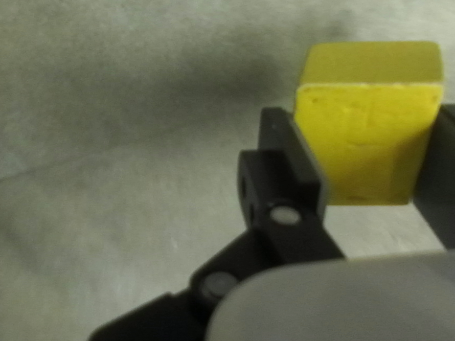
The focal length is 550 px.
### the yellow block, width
roughly 4 centimetres

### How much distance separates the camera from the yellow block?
roughly 15 centimetres

